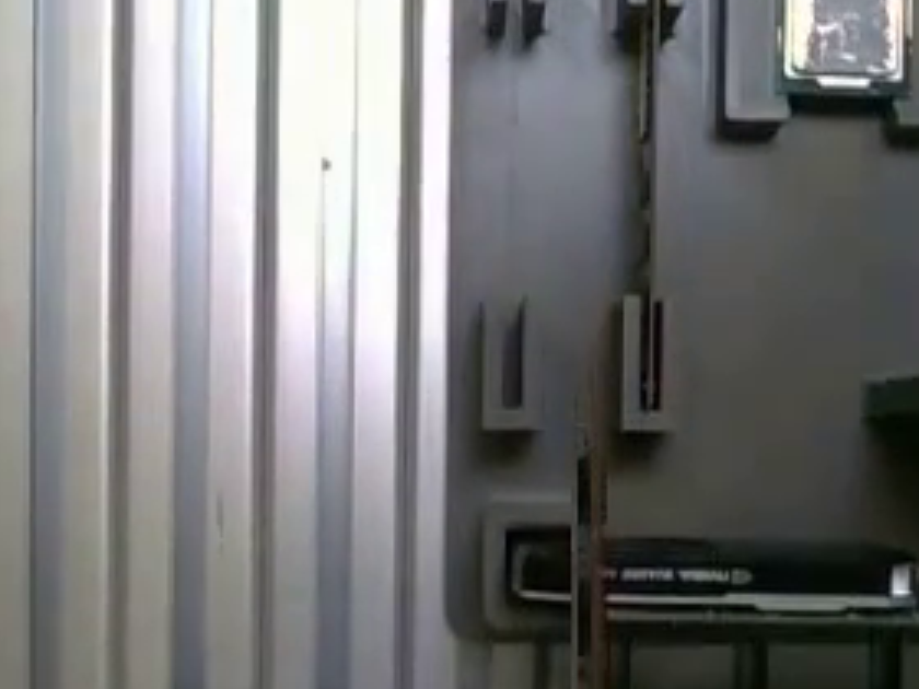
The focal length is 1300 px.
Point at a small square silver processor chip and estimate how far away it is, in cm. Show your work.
Pixel: (845, 4)
Opposite edges: (782, 27), (907, 27)
Span in pixels = 907 - 782 = 125 px
Physical span ≈ 3.4 cm
Depth = focal length × physical span / span in pixels = 1300 × 3.4 / 125 = 35.4 cm
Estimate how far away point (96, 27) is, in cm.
35.3
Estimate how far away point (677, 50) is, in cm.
35.3
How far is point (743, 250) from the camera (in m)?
0.356
